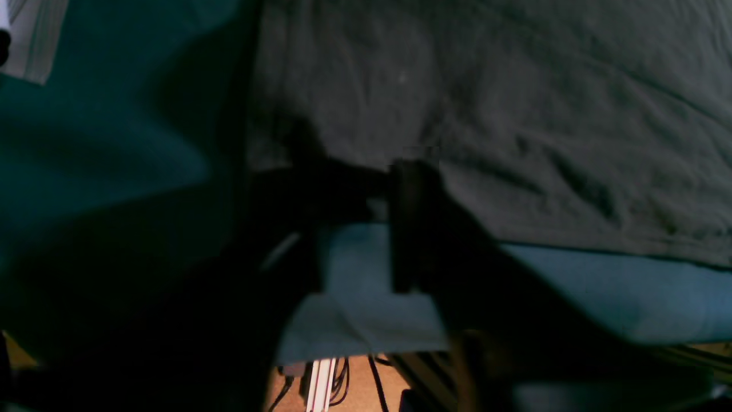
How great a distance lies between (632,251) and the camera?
173 millimetres

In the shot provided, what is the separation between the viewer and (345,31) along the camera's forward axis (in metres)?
0.12

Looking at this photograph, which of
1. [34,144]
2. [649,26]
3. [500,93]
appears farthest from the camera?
[649,26]

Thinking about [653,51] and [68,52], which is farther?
[653,51]

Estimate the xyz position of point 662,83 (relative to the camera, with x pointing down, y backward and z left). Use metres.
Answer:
(-0.073, -0.178, -0.169)

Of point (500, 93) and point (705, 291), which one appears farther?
point (705, 291)

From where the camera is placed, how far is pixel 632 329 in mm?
175

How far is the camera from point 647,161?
0.17 m

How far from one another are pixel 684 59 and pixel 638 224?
107mm

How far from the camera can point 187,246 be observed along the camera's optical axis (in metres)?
0.11

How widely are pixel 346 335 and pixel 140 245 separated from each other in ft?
0.27

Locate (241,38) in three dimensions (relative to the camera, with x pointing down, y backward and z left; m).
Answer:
(-0.062, -0.111, 0.047)

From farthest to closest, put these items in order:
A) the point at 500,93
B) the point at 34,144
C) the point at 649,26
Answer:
the point at 649,26
the point at 500,93
the point at 34,144

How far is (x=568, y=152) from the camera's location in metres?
0.16

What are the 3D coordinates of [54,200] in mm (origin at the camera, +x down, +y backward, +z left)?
(-3, -97, 101)

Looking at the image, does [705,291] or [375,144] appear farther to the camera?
[705,291]

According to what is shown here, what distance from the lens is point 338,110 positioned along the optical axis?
0.12 m

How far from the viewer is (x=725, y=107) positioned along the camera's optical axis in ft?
0.65

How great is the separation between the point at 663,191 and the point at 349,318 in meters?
0.20

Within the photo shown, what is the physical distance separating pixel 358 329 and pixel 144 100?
0.375ft

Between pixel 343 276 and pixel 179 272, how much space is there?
5.8cm

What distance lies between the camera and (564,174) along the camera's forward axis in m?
0.16

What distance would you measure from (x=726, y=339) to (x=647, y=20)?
0.707 ft
